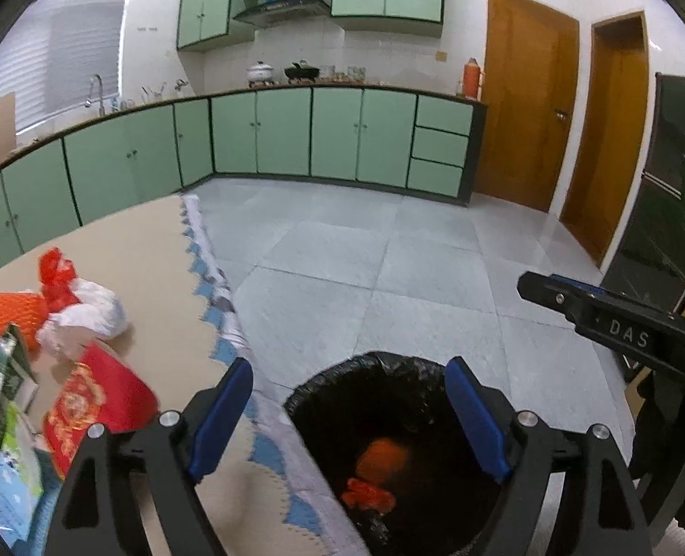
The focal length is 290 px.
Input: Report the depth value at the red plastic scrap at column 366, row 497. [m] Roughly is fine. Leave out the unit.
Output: 0.42
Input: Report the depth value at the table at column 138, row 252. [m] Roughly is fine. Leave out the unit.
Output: 0.26
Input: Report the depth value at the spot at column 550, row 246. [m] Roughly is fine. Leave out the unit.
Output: 1.53
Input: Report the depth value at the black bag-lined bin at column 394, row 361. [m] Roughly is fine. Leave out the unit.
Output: 0.43
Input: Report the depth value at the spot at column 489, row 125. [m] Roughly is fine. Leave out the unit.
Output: 1.93
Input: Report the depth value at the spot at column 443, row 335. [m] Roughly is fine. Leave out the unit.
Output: 0.89
